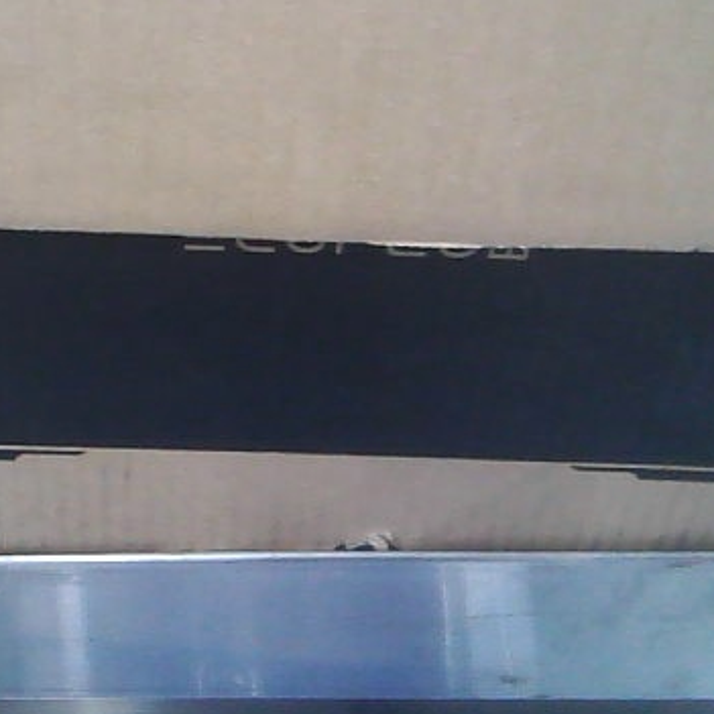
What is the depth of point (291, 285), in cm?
24.8
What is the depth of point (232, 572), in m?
0.294
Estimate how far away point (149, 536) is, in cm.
29.2
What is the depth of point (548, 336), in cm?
25.6
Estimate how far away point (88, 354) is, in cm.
25.8
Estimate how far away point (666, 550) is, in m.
0.290
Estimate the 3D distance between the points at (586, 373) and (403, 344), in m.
0.050
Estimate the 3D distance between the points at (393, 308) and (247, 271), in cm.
3.8
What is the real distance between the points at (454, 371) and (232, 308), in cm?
6.1
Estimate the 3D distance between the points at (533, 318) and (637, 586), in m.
0.101
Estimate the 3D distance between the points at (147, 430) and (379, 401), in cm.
6.3
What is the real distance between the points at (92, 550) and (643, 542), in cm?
16.1
